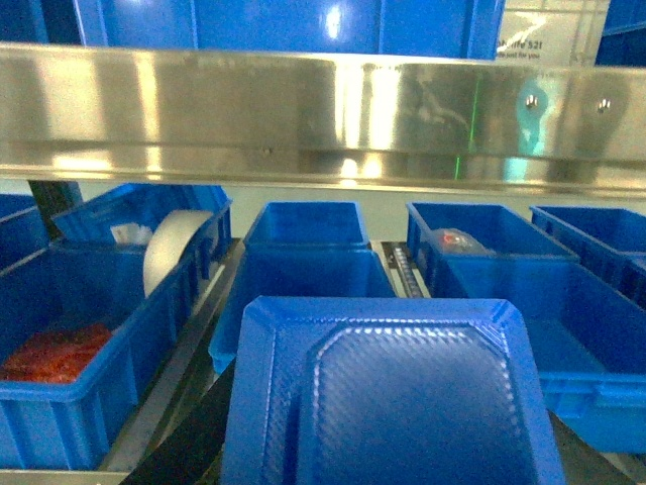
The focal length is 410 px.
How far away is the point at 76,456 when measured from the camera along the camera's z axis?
56.0 cm

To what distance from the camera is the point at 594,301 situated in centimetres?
88.8

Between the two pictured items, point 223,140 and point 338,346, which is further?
point 223,140

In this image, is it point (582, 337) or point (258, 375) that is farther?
point (582, 337)

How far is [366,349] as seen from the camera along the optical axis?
0.208 feet

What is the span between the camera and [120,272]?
94.8 cm

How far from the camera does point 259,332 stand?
0.066m

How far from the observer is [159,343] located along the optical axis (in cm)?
79.5

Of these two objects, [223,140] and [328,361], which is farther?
[223,140]

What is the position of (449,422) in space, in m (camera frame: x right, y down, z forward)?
(0.017, 0.025, 0.060)

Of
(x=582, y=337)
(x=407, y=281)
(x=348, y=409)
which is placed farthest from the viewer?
(x=407, y=281)

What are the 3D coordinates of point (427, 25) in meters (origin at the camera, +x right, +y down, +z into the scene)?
(0.072, -0.170, 0.301)

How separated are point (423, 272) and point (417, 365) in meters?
1.167

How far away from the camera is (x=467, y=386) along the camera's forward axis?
0.061m

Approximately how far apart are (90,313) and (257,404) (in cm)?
106.6

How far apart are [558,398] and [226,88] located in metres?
0.593

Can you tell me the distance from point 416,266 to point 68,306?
0.962m

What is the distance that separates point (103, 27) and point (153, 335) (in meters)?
0.586

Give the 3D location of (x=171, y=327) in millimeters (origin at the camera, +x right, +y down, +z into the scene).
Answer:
(-335, 156, 852)

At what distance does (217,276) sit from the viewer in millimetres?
1189

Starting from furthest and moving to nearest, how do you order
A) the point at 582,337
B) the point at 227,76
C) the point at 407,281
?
the point at 407,281 → the point at 582,337 → the point at 227,76

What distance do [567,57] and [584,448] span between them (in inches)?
42.70

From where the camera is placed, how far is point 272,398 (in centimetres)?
6.1
